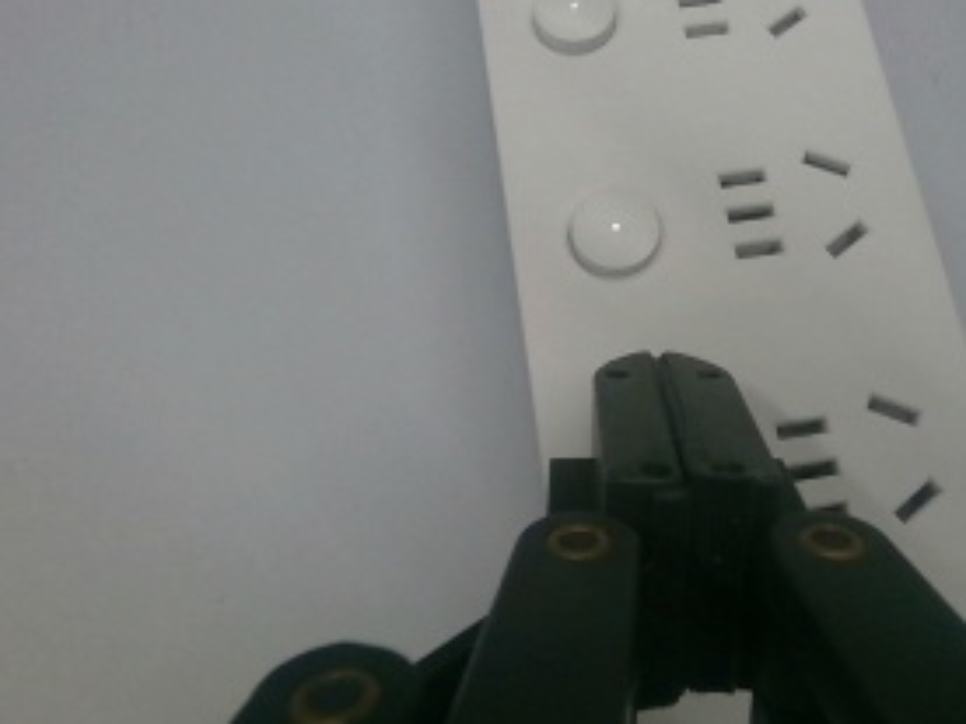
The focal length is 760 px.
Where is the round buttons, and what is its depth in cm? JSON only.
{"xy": [614, 232], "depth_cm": 11.8}
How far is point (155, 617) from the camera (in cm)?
13.3
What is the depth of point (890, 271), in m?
0.117
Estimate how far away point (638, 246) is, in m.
0.117
